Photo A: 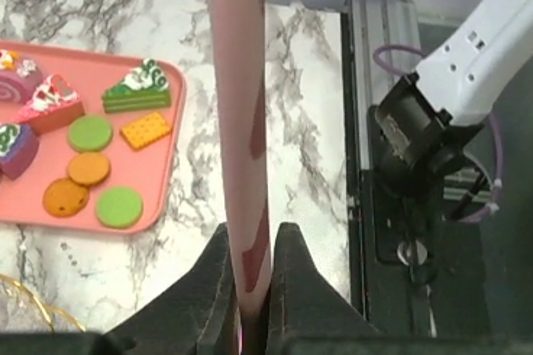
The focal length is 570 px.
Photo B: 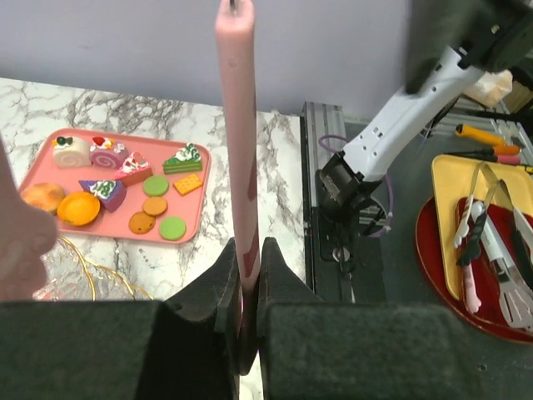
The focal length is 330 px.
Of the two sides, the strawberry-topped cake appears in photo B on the left.
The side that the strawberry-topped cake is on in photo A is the left.
